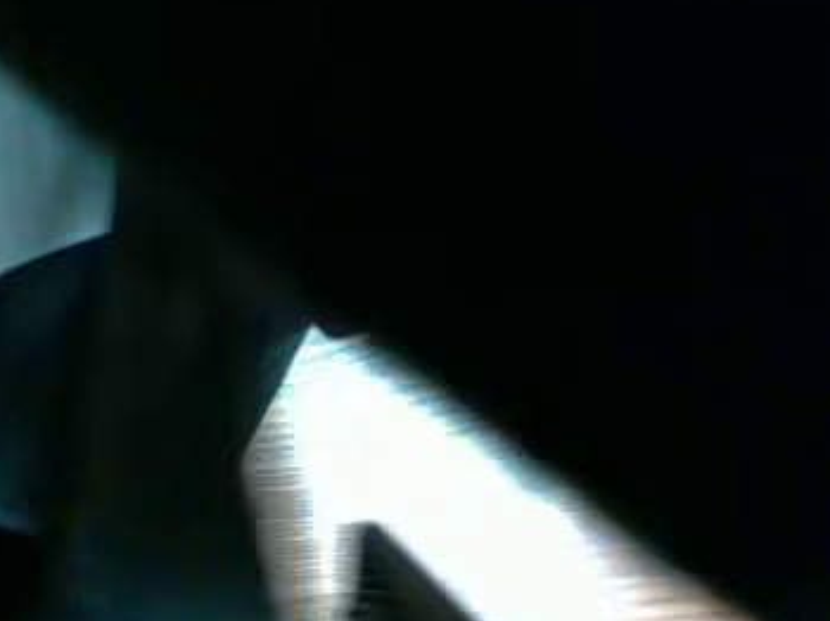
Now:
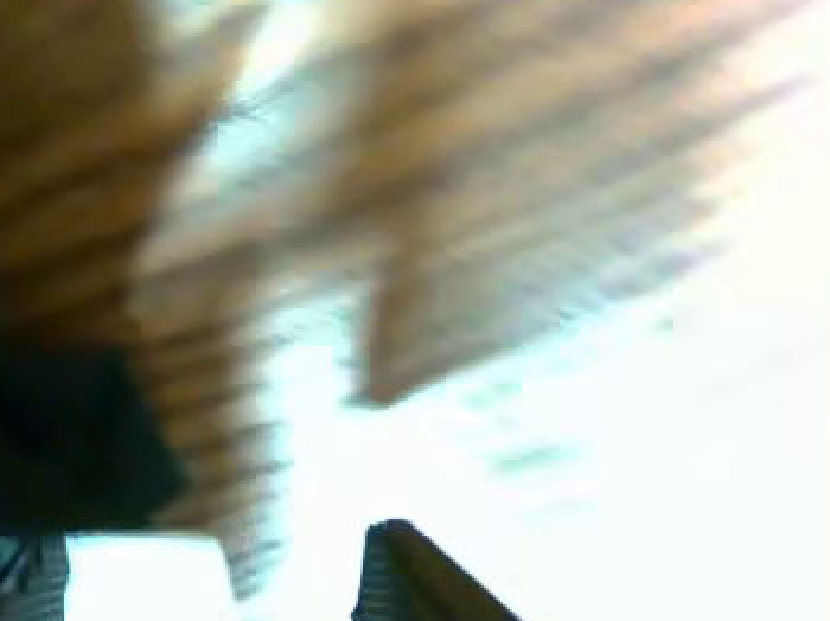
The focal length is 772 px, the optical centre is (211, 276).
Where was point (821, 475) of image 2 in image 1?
out of view
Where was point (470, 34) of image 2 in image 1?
out of view
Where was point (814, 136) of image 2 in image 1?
out of view
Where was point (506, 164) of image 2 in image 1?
out of view
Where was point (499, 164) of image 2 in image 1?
out of view
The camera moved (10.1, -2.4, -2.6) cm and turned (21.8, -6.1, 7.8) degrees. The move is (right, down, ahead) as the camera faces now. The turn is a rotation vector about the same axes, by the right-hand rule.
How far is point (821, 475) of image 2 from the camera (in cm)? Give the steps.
In image 1: out of view, so can't triangulate
Depth by eye ≈ 10.4 cm
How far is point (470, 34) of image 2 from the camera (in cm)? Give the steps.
In image 1: out of view, so can't triangulate
Depth by eye ≈ 9.2 cm
